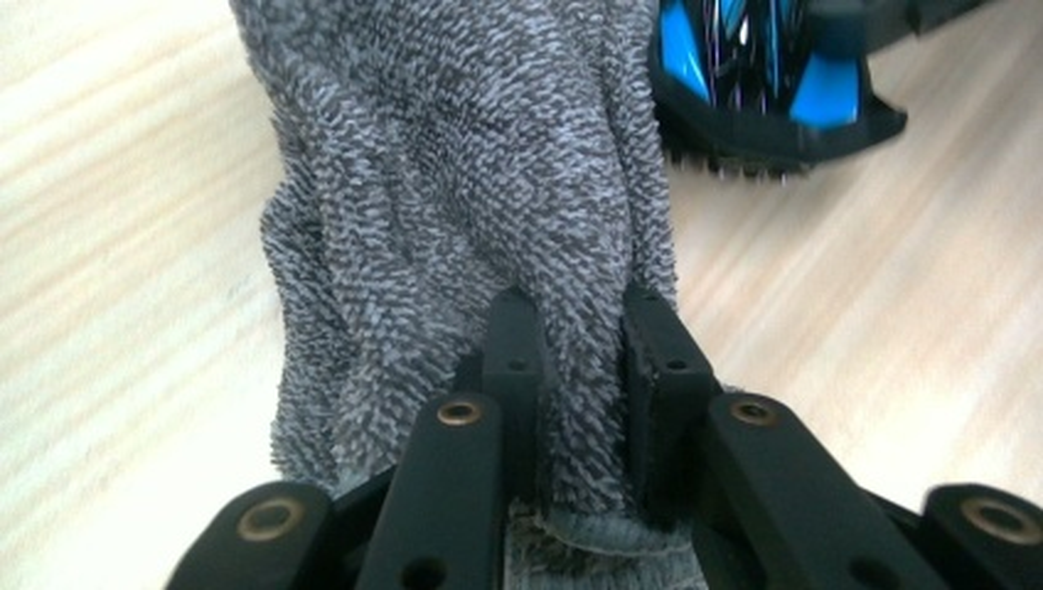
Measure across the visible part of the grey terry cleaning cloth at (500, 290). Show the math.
Real size ≈ 7.2 cm
Endpoints: (284, 308), (672, 276)
Apparent size = sqrt((672 - 284)^2 + (308 - 276)^2) = 389 px
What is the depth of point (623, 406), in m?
0.08
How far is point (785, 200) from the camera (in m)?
0.16
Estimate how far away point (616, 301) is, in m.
0.09
